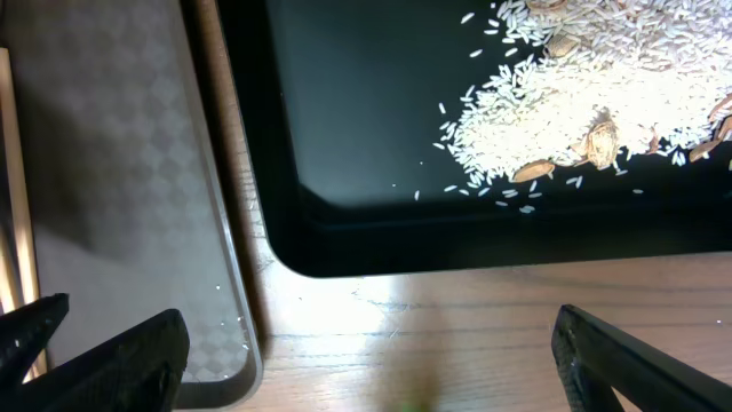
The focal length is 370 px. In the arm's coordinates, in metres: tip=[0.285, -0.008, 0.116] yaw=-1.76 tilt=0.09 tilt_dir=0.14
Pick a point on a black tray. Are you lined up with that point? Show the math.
Black tray: pixel (349, 66)
Where the gripper would land: (370, 190)
Gap right in the image ≈ -0.012 m
Gap up in the image ≈ 0.067 m
Image right, in the arm's axes = (cos(yaw), sin(yaw)) = (cos(-1.76), sin(-1.76)) = (-0.188, -0.982)
Image up, in the arm's axes = (-sin(yaw), cos(yaw)) = (0.982, -0.188)
Move = gap right × image right + gap up × image up = -0.012 × (-0.188, -0.982) + 0.067 × (0.982, -0.188) = (0.068, -0.001) m
New position = tip + move = (0.285, -0.008) + (0.068, -0.001) = (0.353, -0.009) m
Length of the move = √(0.068² + (-0.001)²) = 0.068 m
Lined up (within 0.02 m)? 0.068 ≥ 0.02, so no
